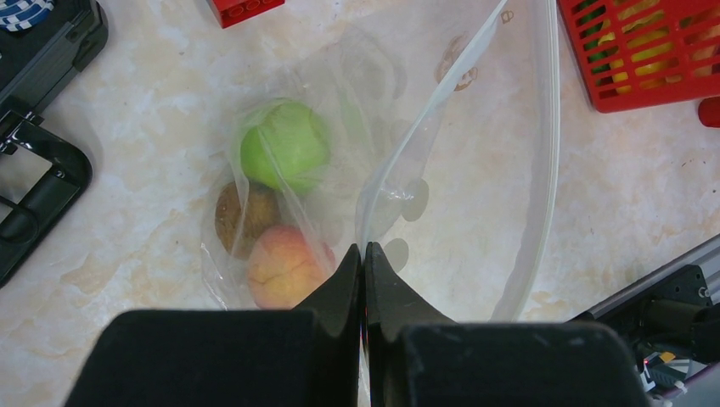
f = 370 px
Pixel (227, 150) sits 33 cm from the camera.
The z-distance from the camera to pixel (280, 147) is 30 cm.
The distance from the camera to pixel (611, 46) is 38 cm.
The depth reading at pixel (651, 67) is 36 cm.
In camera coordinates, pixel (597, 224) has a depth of 44 cm.
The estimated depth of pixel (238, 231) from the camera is 33 cm.
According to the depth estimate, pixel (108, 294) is 30 cm from the camera.
